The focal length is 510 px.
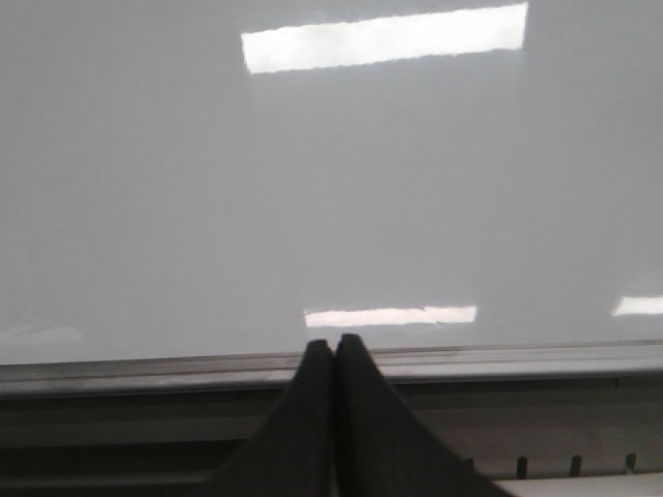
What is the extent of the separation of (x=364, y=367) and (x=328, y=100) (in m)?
0.274

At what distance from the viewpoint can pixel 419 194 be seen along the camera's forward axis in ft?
1.090

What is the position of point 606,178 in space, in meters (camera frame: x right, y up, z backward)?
(0.171, 0.037, -0.323)

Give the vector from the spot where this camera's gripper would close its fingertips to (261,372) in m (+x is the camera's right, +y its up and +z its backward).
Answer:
(-0.047, -0.053, -0.201)

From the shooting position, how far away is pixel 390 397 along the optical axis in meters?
0.086

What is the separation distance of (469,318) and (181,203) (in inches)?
8.05

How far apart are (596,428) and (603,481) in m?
0.051

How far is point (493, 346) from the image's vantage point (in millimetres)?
314

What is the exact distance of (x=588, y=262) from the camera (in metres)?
0.318

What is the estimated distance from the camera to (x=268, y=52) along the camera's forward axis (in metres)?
0.352

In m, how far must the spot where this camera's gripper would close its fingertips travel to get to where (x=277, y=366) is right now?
0.212

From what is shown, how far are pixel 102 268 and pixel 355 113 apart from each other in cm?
20.0

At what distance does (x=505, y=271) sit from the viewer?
0.321m

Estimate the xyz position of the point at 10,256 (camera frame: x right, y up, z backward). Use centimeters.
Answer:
(-22.3, -1.3, -35.1)

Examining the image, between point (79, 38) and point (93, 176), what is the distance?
102 mm

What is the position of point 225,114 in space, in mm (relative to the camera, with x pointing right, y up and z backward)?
(-76, 85, -351)

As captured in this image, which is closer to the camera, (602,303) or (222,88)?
(602,303)

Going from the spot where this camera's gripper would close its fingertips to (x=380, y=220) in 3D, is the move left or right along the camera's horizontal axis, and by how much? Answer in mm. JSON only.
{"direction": "right", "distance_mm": 29}

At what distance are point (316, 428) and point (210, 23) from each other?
1.124ft

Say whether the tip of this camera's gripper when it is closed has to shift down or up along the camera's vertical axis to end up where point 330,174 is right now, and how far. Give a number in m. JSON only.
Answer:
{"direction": "up", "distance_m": 0.074}

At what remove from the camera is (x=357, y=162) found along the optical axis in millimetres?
339

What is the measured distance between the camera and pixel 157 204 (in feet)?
1.139

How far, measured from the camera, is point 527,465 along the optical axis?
15.07 inches

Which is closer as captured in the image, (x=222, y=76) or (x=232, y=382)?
(x=232, y=382)
